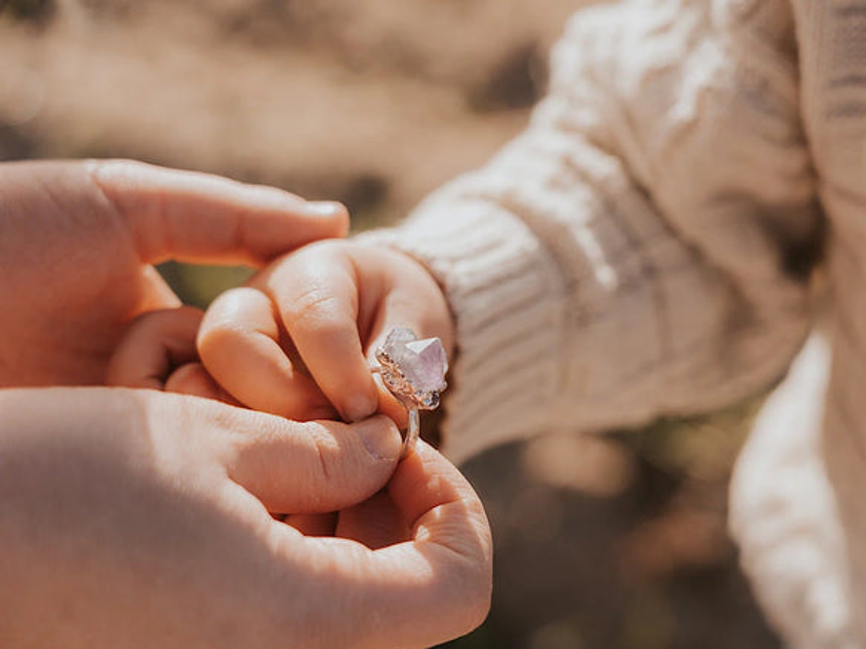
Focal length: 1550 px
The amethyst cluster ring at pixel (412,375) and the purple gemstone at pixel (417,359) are 0.4cm apart.
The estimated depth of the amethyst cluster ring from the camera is 37.1cm.
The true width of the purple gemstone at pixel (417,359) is 1.2cm.
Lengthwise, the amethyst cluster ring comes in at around 3.0cm.
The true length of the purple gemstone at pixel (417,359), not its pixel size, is 1.9cm.
